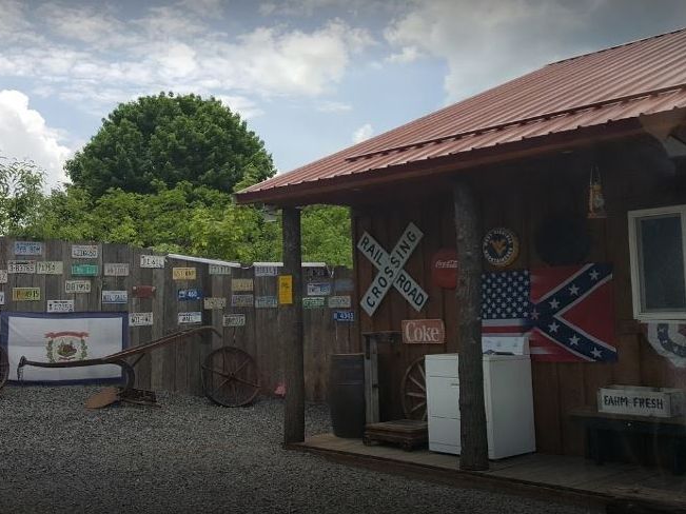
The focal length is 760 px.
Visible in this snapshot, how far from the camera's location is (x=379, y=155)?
753 centimetres

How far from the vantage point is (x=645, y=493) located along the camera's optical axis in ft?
14.4

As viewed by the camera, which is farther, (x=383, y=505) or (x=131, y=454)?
(x=131, y=454)

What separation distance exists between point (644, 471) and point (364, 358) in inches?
118

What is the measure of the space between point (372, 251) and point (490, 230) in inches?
61.6

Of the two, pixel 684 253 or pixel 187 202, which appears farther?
pixel 187 202

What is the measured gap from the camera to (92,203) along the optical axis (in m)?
24.7

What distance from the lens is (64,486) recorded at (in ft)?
19.0

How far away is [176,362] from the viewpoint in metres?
11.1

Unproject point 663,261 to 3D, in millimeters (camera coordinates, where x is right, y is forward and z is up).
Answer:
(2638, 6471, -39)

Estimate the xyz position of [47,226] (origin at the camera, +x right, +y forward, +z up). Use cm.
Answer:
(-691, 1729, 70)

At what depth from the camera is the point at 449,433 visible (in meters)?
6.93

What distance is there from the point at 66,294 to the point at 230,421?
299cm

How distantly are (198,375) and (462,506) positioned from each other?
21.3 feet

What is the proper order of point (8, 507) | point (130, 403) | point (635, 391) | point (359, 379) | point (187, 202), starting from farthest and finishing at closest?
1. point (187, 202)
2. point (130, 403)
3. point (359, 379)
4. point (635, 391)
5. point (8, 507)

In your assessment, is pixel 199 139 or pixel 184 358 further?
pixel 199 139

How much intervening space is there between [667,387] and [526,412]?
1.24m

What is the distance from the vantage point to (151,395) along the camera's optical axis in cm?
998

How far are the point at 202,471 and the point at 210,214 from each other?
511 inches

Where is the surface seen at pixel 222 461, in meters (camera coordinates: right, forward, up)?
(-1.12, 7.00, -1.91)

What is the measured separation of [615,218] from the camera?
6756 mm

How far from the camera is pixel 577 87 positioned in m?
7.41

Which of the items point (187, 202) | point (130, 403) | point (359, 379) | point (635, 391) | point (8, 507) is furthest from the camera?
point (187, 202)
